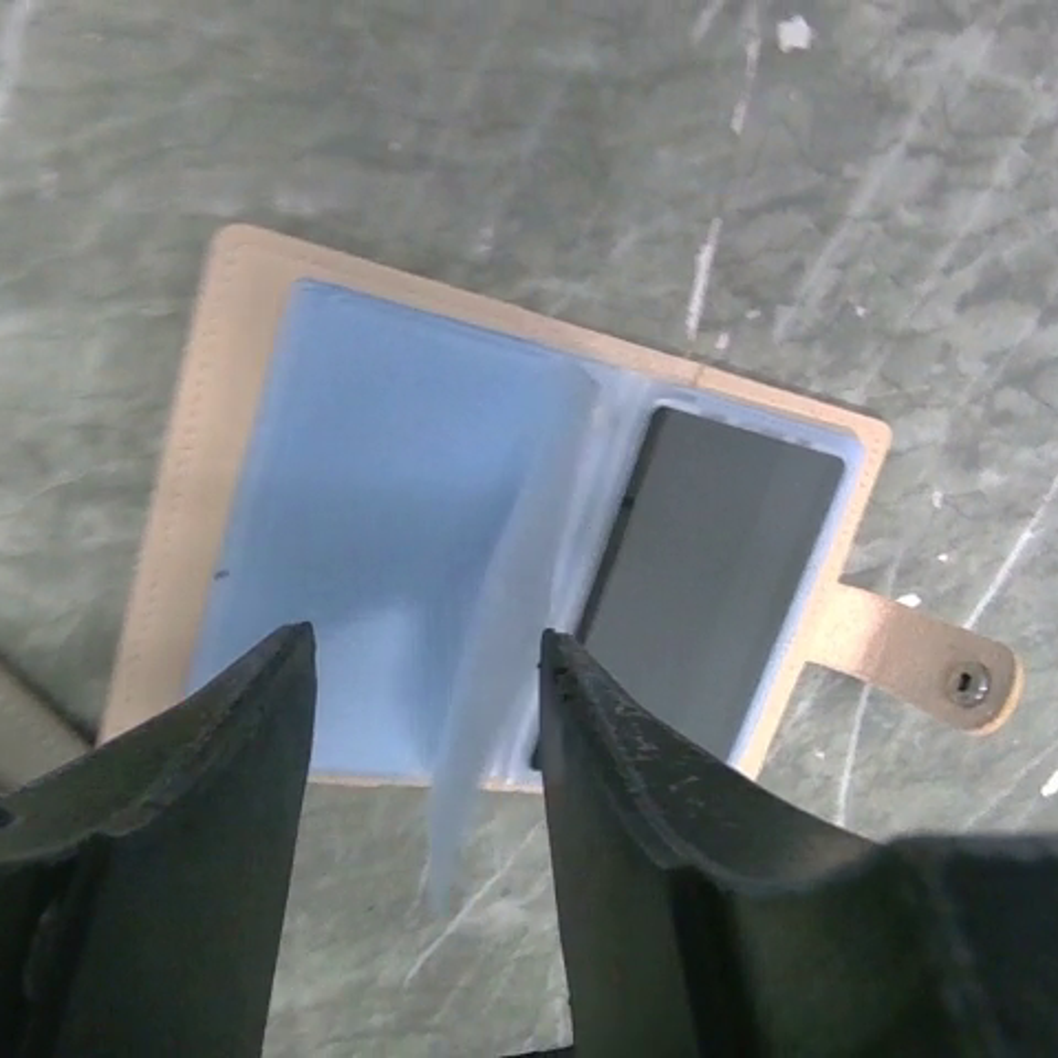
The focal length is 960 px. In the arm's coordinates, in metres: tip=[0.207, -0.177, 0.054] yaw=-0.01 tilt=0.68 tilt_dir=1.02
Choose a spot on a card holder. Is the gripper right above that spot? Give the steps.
Card holder: at (463, 474)
Spot straight below the gripper: (346, 555)
Error right in the picture: about 0.024 m
Error up in the picture: about 0.015 m
Picture right, in the arm's axes = (cos(yaw), sin(yaw)) = (cos(-0.01), sin(-0.01)) = (1.000, -0.010)
Picture up, in the arm's axes = (-sin(yaw), cos(yaw)) = (0.010, 1.000)
Move = error right * picture right + error up * picture up = 0.024 * (1.000, -0.010) + 0.015 * (0.010, 1.000) = (0.024, 0.015) m
Goal = tip + move = (0.207, -0.177) + (0.024, 0.015) = (0.231, -0.162) m
Length of the move = sqrt(0.024^2 + 0.015^2) = 0.028 m
Lined up (within 0.02 m)? 0.028 >= 0.02, so no
